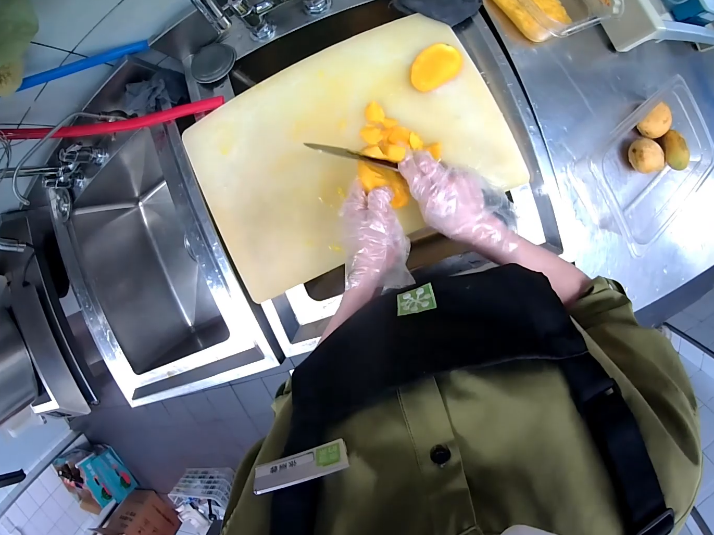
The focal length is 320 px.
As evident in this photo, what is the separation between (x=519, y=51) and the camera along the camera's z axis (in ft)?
1.193

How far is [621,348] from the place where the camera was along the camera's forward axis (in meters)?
0.201

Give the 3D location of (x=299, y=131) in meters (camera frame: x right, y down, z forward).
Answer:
(-0.086, -0.201, 0.440)

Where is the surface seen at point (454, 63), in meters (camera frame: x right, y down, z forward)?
(0.137, -0.301, 0.386)

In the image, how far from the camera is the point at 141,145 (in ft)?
2.591

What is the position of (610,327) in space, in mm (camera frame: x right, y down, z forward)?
(241, 54, 232)

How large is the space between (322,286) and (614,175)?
51.3 cm

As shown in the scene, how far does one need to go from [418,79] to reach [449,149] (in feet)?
0.369

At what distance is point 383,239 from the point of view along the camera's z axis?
1.094 feet

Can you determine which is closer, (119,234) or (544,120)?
(544,120)

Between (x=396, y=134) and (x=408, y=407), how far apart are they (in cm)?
35.2

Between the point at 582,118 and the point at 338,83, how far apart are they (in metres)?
0.384

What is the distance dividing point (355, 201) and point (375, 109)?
0.538 ft

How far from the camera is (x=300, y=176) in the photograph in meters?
0.452

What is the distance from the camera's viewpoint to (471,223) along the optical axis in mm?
337

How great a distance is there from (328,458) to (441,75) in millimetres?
472

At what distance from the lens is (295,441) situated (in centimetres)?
21.0

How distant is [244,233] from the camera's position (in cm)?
47.0

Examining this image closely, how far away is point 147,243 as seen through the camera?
804 millimetres
